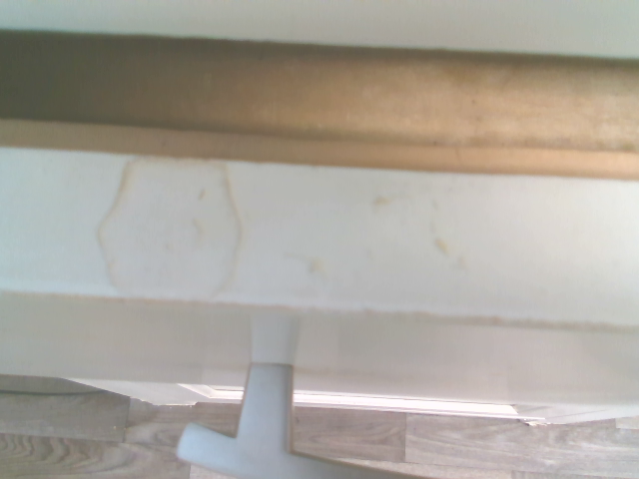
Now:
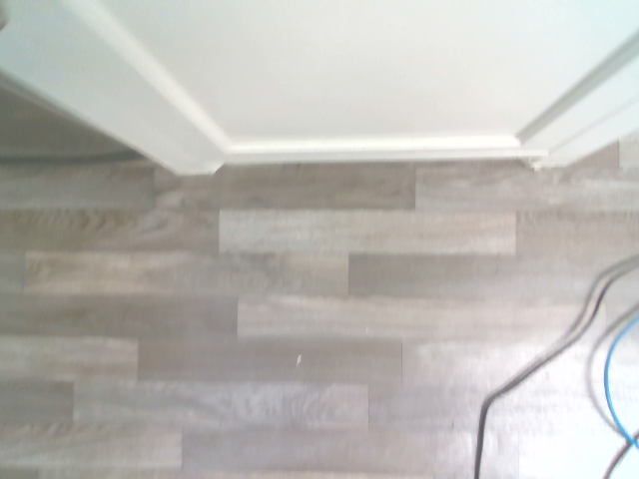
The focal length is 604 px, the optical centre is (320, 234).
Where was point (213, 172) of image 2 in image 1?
[192, 404]
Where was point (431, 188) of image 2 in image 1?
[422, 437]
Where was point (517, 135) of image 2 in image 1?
[513, 405]
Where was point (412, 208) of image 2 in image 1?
[402, 460]
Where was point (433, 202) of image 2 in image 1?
[424, 453]
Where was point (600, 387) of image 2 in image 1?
out of view
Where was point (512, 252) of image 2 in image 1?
out of view
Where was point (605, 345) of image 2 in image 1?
out of view
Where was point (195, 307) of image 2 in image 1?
out of view
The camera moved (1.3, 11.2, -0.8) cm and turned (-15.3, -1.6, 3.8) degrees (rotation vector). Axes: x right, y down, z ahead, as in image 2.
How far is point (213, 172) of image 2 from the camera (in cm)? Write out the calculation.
Same point in image 1: (192, 404)
Lens distortion: small
Without the rotation = (192, 404) rotated by (15.3, 1.6, -3.8) degrees = (220, 245)
Shift in y = 245 − 172 = 73 px
Pixels from centre = 245 − 234 = 11 px
Depth = (focal length × move down − pixels from centre × move ahead) / shift = (604 × 11.2 − 11 × (-0.8)) / 73 = (6764.8 − (-8.8)) / 73 = 6773.6 / 73 = 92.8 cm
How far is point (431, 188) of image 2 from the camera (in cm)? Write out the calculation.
Same point in image 1: (422, 437)
Lens distortion: small
Without the rotation = (422, 437) rotated by (15.3, 1.6, -3.8) degrees = (441, 262)
Shift in y = 262 − 188 = 74 px
Pixels from centre = 262 − 234 = 28 px
Depth = (focal length × move down − pixels from centre × move ahead) / shift = (604 × 11.2 − 28 × (-0.8)) / 74 = (6764.8 − (-22.4)) / 74 = 6787.2 / 74 = 91.7 cm
